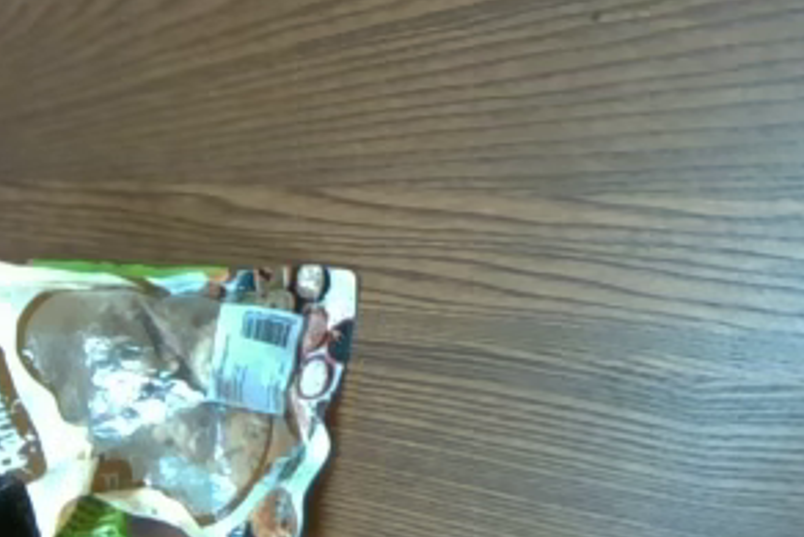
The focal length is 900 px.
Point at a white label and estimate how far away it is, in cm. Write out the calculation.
Location: (257, 329)
Endpoints: (246, 409), (262, 309)
Apparent span = sqrt((262 - 246)^2 + (409 - 309)^2) = 101 px
True span: about 4.9 cm
Distance = focal length * true span / apparent span = 900 * 4.9 / 101 = 43.7 cm
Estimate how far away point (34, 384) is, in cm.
42.9
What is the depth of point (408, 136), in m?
0.440
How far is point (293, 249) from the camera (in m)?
0.455
